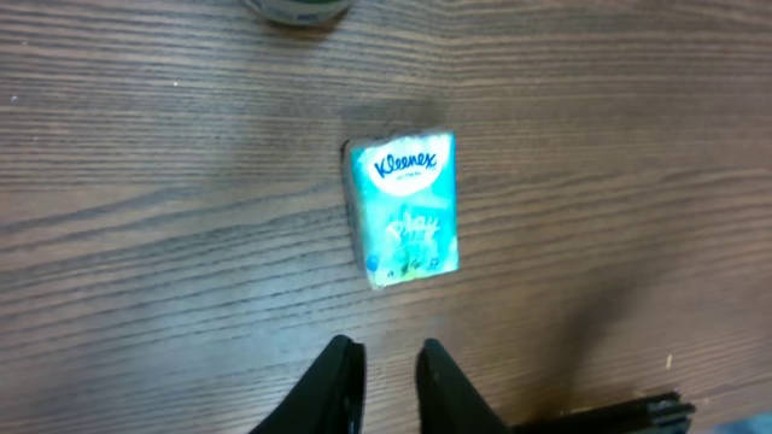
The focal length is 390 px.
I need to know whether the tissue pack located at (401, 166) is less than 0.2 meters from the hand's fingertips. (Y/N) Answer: Y
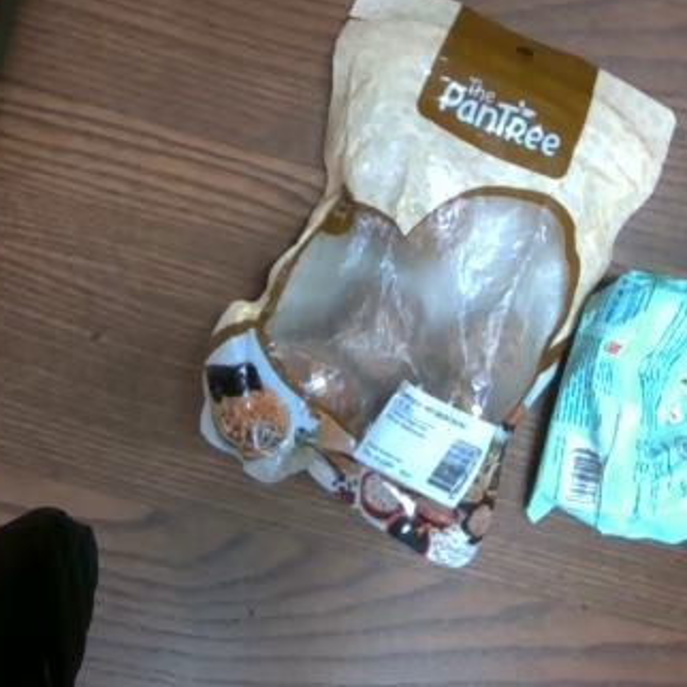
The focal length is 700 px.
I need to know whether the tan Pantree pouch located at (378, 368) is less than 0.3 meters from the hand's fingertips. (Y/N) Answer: Y
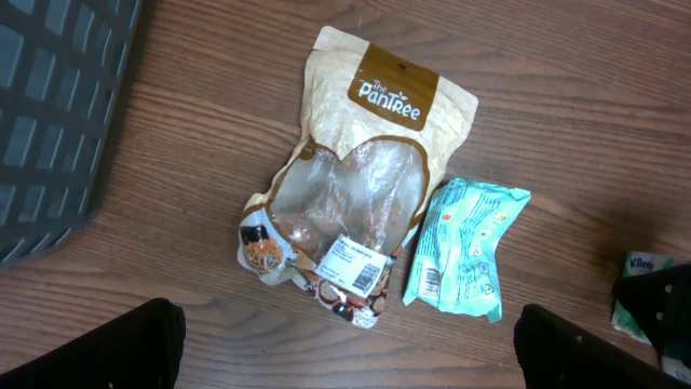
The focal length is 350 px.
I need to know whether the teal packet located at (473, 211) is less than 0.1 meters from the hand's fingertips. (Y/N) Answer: N
